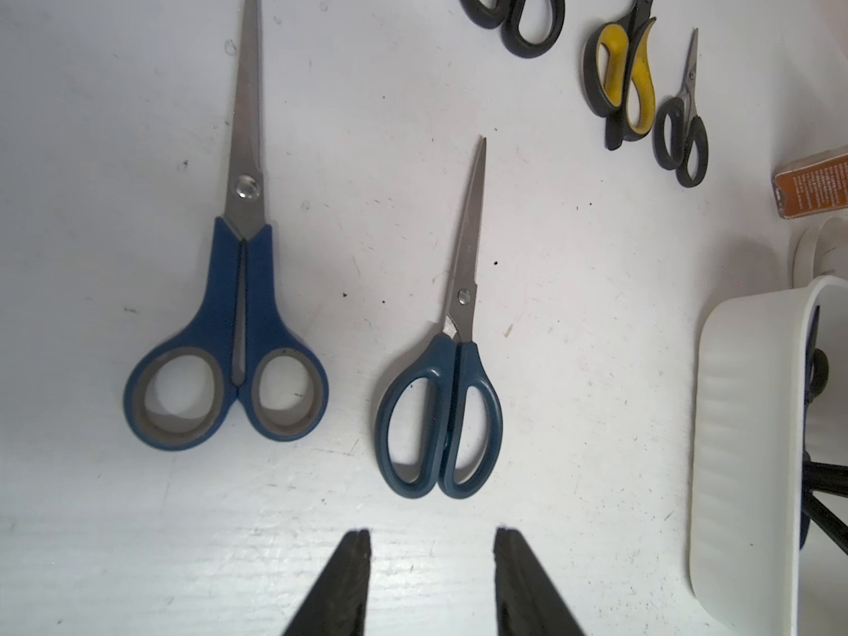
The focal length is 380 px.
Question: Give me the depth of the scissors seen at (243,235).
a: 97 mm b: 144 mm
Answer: b

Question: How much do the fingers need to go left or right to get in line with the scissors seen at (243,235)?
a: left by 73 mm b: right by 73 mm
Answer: a

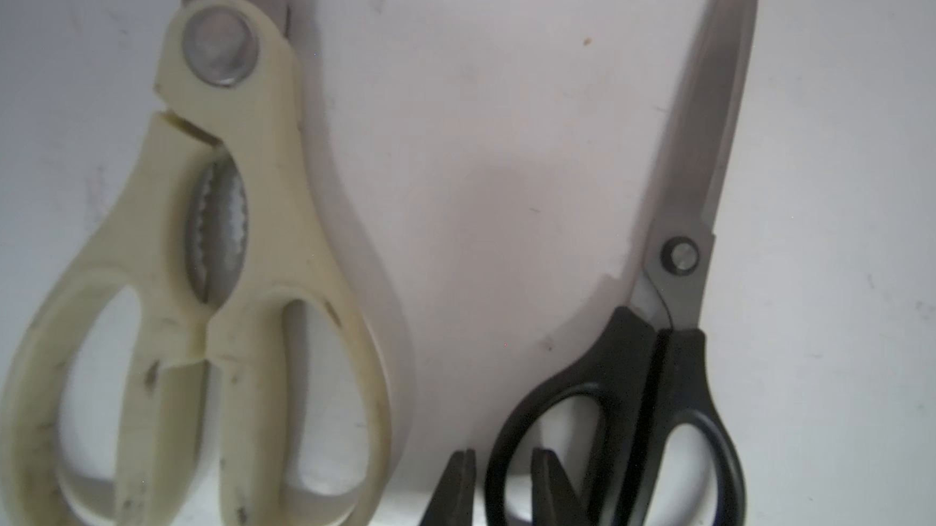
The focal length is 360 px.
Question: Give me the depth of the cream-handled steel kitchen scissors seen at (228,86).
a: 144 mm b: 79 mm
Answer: b

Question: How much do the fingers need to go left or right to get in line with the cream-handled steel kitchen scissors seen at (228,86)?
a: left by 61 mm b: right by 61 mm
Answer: a

